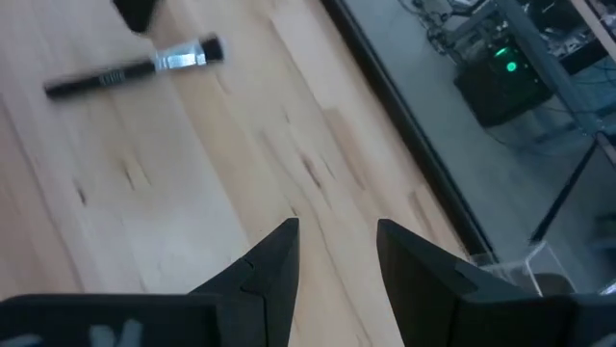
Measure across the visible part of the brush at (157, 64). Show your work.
True size ~ 13.4 cm
Edge pixels: (48, 96), (221, 46)
Size in pixels = sqrt((221 - 48)**2 + (96 - 46)**2) = 180 px
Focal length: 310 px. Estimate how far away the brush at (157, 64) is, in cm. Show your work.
Distance from the camera = focal length * true size / size in pixels = 310 * 13.4 / 180 = 23.1 cm
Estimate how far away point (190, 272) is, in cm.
19.5
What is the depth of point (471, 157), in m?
2.138
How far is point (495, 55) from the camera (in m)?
2.264
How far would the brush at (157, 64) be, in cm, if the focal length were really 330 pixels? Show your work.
Distance from the camera = focal length * true size / size in pixels = 330 * 13.4 / 180 = 24.6 cm
